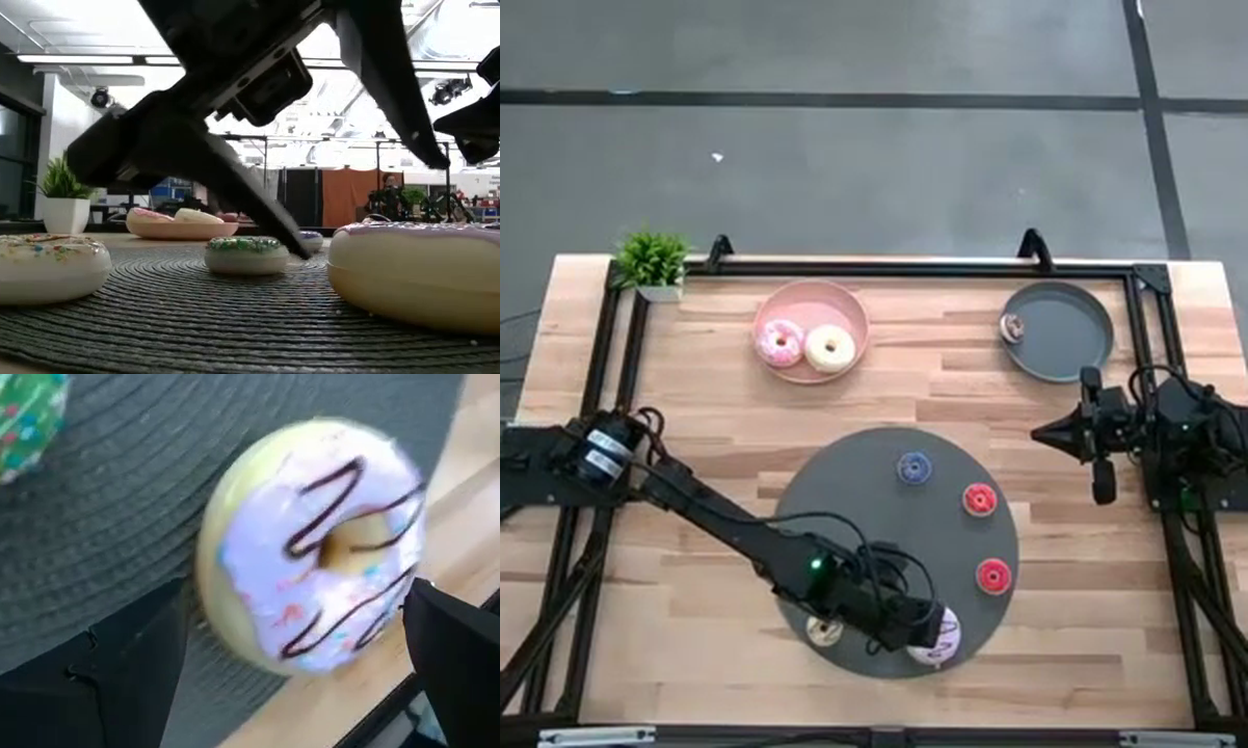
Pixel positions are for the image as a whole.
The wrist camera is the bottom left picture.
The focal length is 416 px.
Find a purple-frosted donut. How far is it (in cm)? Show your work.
Pixel: (315, 562)
Edges: (265, 668), (351, 422)
Size in the image = √((351 - 265)² + (668 - 422)²) = 261 px
Actual size ≈ 8.1 cm
Distance = focal length × actual size / size in the image = 416 × 8.1 / 261 = 12.9 cm
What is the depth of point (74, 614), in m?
0.113
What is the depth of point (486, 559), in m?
0.258
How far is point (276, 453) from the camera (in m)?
0.115
